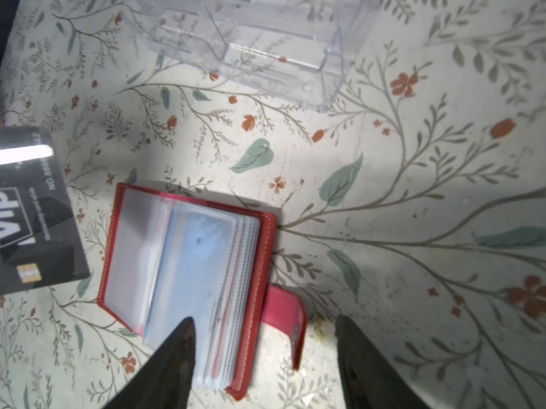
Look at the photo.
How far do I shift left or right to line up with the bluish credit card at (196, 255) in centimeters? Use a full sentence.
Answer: The off-center distance of the bluish credit card at (196, 255) from the gripper centerline is 5.0 centimetres to the left.
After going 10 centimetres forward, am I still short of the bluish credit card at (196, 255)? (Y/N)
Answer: N
